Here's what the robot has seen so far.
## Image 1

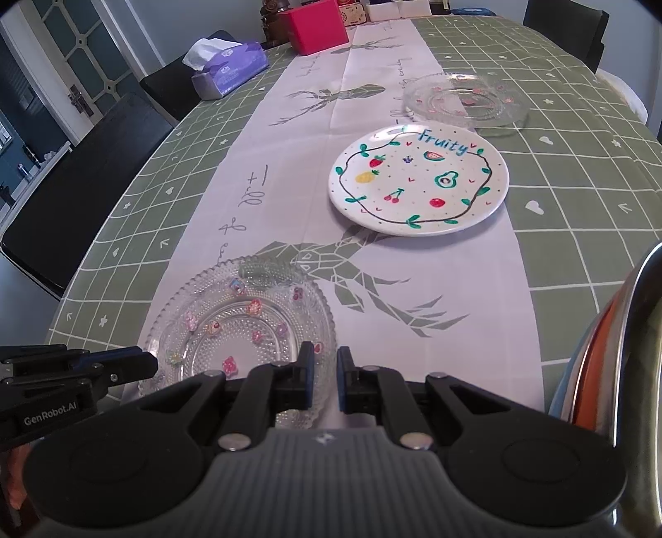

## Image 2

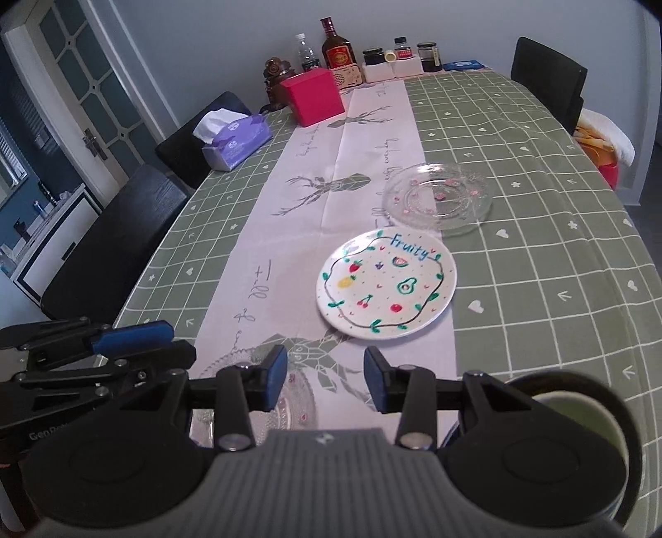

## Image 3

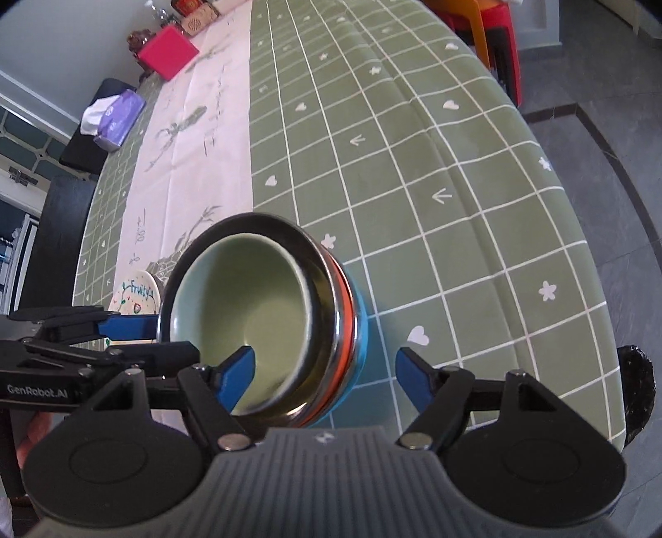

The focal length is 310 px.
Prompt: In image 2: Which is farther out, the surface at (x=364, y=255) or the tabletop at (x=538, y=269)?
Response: surface at (x=364, y=255)

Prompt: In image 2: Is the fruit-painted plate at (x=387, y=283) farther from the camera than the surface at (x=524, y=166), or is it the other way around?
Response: surface at (x=524, y=166)

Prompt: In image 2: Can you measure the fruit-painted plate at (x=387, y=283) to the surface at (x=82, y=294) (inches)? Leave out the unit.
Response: 20.4

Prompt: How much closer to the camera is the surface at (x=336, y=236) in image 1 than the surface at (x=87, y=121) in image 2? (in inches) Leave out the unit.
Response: 42.0

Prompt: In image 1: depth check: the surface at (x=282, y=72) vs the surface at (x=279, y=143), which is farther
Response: surface at (x=282, y=72)

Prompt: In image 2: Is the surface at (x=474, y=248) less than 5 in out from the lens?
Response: No.

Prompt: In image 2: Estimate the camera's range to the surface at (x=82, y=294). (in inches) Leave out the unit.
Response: 17.0

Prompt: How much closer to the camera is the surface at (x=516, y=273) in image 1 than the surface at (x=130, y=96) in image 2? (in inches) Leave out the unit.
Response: 33.7

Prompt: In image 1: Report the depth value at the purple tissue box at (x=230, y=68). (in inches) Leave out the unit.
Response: 20.8

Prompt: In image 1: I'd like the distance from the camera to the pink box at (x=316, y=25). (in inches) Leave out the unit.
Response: 20.7

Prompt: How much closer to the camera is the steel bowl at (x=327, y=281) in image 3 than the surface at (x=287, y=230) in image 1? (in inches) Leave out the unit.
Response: 4.6

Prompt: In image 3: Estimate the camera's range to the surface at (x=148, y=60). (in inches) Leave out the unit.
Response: 21.4

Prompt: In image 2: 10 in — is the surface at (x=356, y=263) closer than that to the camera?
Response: No.

